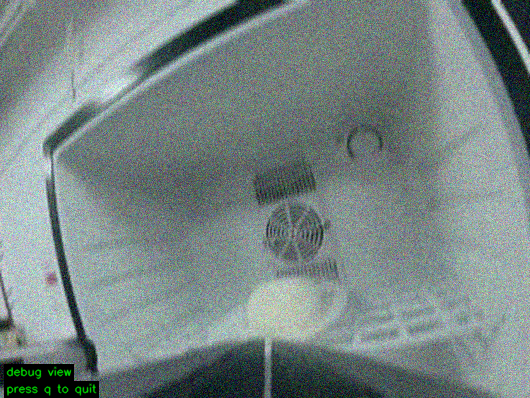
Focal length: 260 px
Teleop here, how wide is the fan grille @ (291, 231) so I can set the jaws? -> approx. 7.7cm
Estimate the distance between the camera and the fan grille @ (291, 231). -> approx. 34.6cm
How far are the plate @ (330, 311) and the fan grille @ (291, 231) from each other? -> approx. 14.4cm
